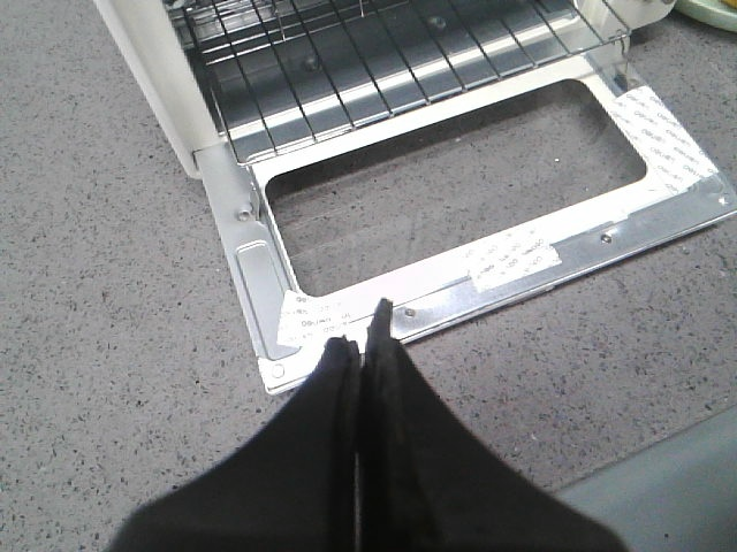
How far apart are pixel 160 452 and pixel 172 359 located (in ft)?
0.170

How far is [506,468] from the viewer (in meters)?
0.073

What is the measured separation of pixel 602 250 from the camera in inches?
12.32

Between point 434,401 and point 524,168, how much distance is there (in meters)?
0.317

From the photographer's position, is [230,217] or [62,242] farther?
[62,242]

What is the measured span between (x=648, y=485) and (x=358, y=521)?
0.817ft

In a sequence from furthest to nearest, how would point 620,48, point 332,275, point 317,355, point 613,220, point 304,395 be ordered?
point 620,48 > point 332,275 > point 613,220 > point 317,355 > point 304,395

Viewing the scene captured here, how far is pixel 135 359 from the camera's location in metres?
0.332

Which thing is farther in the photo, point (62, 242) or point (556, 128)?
point (556, 128)

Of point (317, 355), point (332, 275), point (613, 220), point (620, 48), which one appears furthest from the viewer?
point (620, 48)

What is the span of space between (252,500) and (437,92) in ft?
1.116

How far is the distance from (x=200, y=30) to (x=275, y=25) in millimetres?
52

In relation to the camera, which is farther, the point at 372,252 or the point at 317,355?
the point at 372,252

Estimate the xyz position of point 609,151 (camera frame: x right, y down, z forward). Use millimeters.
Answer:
(162, -67, 383)

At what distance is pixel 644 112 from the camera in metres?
0.354

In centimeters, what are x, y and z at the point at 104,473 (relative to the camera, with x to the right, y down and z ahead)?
(-14.0, 11.8, 30.1)

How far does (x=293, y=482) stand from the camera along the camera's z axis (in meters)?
0.066

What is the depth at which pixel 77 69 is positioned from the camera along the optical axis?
0.458m

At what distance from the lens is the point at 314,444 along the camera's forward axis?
7.6 cm

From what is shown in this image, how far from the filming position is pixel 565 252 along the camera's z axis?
31.3 cm

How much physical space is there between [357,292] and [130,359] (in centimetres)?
14.1

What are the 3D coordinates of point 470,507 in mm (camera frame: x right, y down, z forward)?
(11, 28, 62)

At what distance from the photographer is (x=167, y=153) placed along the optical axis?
0.409 metres
